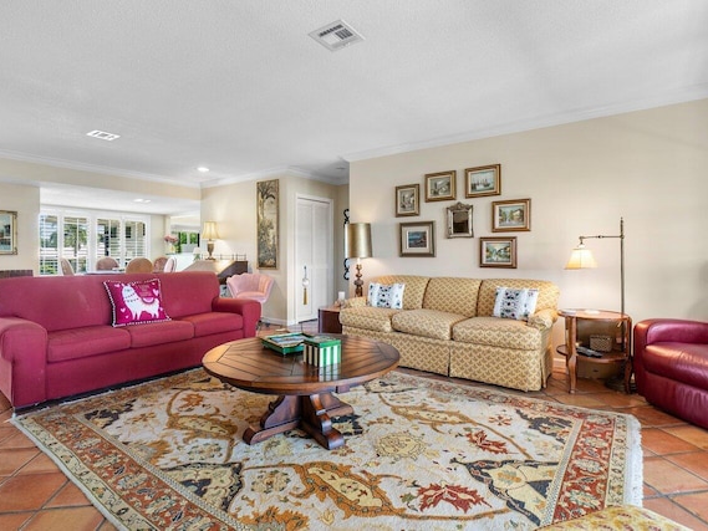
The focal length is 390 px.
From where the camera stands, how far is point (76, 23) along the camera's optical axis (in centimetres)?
230

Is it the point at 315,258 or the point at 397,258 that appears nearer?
the point at 397,258

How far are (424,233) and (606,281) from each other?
1.96m

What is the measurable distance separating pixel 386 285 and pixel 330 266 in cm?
270

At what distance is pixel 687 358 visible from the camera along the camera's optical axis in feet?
8.57

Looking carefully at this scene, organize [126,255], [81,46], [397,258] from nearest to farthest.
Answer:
[81,46] → [397,258] → [126,255]

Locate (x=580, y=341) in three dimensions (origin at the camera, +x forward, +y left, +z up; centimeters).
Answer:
(380, -218, -73)

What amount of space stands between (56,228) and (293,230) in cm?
593

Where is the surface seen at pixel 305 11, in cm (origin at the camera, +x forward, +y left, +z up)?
(222, 28, 144)

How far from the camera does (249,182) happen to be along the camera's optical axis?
265 inches

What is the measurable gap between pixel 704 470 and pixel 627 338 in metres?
1.59

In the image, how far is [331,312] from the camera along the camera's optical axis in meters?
4.63

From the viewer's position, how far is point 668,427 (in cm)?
257

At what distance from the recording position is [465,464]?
2.07 metres

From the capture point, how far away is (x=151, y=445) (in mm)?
2245

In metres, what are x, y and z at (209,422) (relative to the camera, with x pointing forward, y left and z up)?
(2.56, 0.95, -1.03)

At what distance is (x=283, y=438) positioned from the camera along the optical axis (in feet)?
7.67

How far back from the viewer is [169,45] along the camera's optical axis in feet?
8.40

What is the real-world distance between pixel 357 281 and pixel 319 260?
5.90 ft

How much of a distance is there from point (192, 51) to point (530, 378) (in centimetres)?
349

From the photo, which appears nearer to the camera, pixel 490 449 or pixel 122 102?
pixel 490 449

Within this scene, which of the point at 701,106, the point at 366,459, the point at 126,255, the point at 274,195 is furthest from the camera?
the point at 126,255

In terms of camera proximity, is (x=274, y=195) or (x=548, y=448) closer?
(x=548, y=448)
